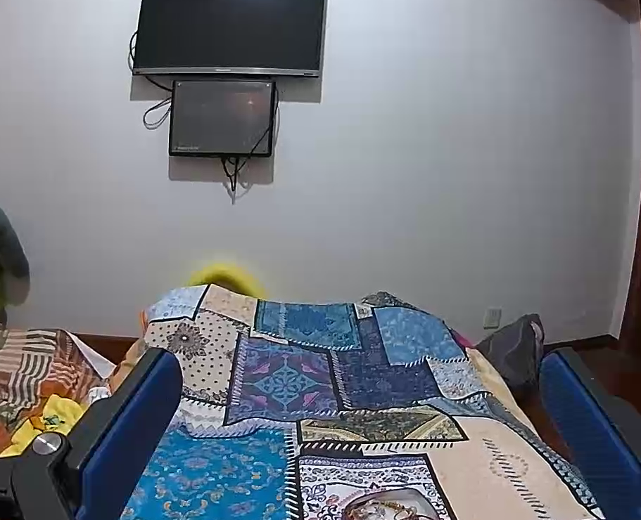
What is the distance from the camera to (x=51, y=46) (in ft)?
4.665

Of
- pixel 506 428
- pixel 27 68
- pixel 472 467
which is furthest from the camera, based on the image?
pixel 27 68

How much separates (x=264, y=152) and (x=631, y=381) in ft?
6.663

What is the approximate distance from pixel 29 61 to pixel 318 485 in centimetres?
194.1

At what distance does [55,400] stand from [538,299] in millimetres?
2046

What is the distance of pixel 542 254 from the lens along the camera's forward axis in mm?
1910

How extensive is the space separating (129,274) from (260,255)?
56.9cm

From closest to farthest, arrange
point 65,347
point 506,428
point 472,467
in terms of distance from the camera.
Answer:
point 472,467 < point 506,428 < point 65,347

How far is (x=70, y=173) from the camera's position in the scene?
5.121 ft

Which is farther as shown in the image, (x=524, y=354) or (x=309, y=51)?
(x=524, y=354)

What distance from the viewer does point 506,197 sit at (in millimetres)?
1816

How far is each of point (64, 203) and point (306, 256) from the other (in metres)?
1.064

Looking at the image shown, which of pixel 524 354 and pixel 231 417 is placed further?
pixel 524 354

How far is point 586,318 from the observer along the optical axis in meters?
2.051

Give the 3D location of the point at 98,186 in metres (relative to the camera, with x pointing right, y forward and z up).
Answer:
(-0.915, 1.591, 0.283)

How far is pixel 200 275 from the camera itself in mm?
1729

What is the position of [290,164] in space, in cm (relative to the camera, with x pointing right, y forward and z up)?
(-11.9, 167.1, 37.3)

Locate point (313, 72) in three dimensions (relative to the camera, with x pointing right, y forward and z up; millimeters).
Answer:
(-36, 1533, 707)

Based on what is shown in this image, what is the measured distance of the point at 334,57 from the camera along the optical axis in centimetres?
159.1

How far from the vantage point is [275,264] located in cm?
175.8

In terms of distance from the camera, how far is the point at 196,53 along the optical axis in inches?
57.21

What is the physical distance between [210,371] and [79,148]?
1264mm

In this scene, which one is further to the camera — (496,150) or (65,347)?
(496,150)
